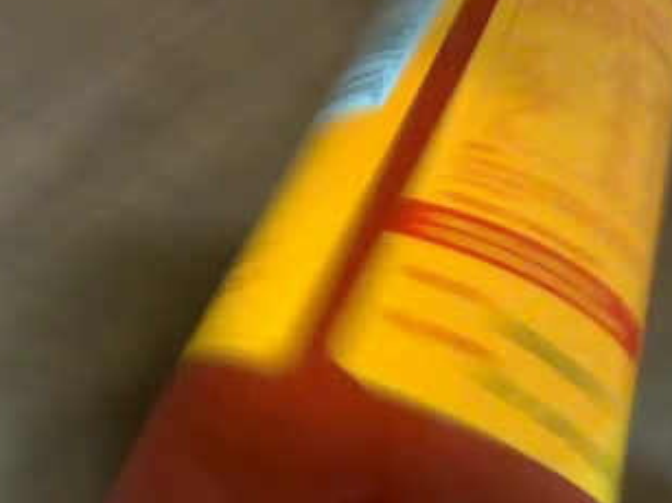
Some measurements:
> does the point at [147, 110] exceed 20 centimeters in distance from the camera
no
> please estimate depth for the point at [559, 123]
It's about 11.0 centimeters away.
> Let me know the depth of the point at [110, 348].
I'd say 12.2 centimeters.
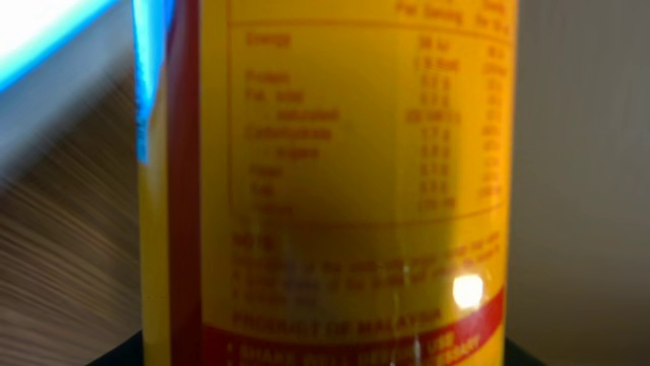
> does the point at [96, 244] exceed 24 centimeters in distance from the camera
no
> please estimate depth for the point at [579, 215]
It's about 24.1 centimeters away.
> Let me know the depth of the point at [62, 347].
I'd say 12.9 centimeters.
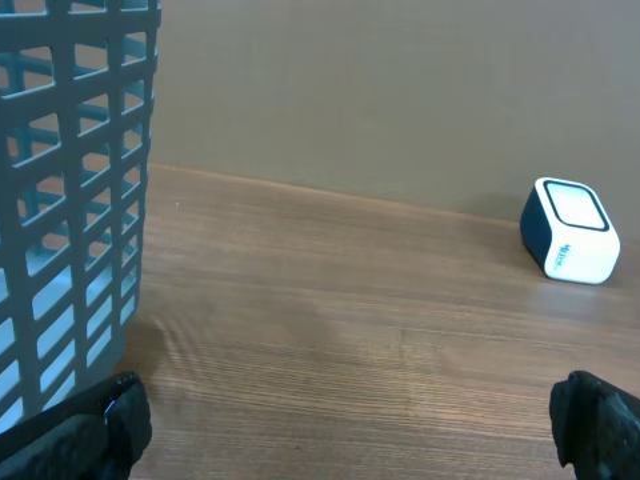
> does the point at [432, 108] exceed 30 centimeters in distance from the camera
yes
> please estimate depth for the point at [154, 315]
It's about 36.2 centimeters away.
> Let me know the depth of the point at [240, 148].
I'd say 61.0 centimeters.
